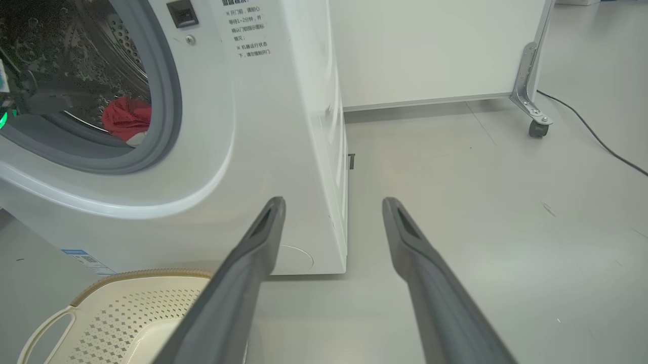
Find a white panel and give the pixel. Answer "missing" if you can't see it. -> (430, 45)
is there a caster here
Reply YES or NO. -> YES
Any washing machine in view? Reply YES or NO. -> YES
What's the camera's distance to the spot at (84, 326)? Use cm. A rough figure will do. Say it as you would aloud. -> thirty-six centimetres
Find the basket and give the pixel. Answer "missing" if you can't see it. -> (126, 275)
